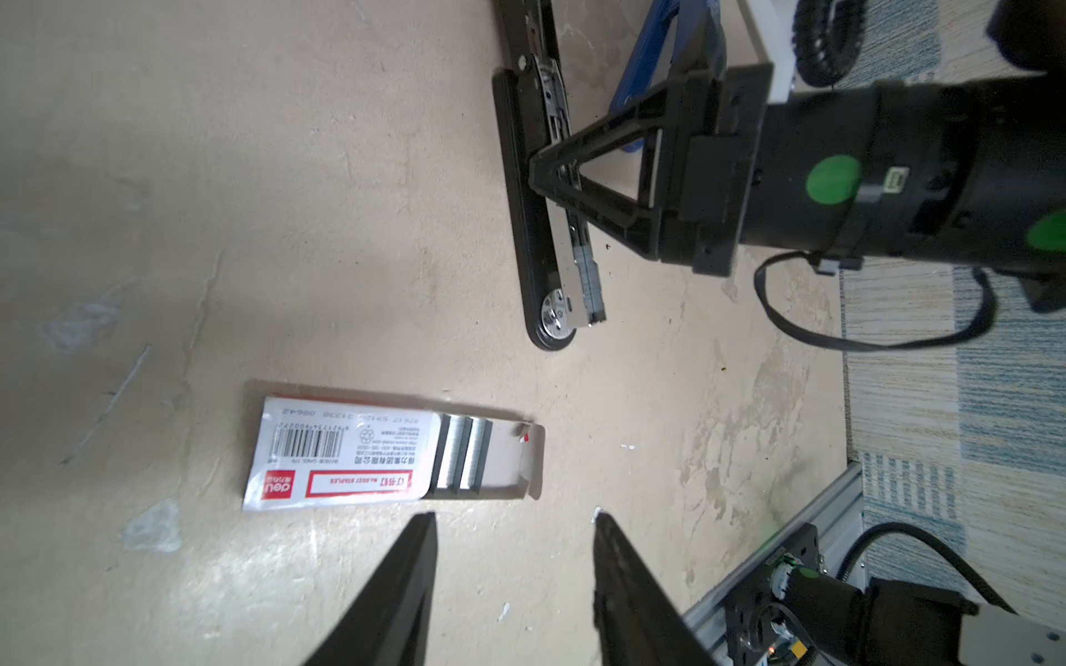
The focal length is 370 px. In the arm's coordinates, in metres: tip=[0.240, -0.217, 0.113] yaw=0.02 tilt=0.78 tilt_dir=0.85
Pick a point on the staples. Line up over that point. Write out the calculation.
Staples: at (462, 455)
Going straight down, the gripper lands at: (396, 457)
Offset right in the picture ≈ 0.037 m
Offset up in the picture ≈ -0.006 m
Picture right, in the arm's axes = (cos(yaw), sin(yaw)) = (cos(0.02), sin(0.02)) = (1.000, 0.020)
Picture up, in the arm's axes = (-sin(yaw), cos(yaw)) = (-0.020, 1.000)
Move = offset right * picture right + offset up * picture up = 0.037 * (1.000, 0.020) + (-0.006) * (-0.020, 1.000) = (0.037, -0.005) m
Target = tip + move = (0.240, -0.217) + (0.037, -0.005) = (0.277, -0.222) m
Distance to move = sqrt(0.037^2 + (-0.005)^2) = 0.037 m
Already lined up (within 0.02 m)? 0.037 >= 0.02, so no
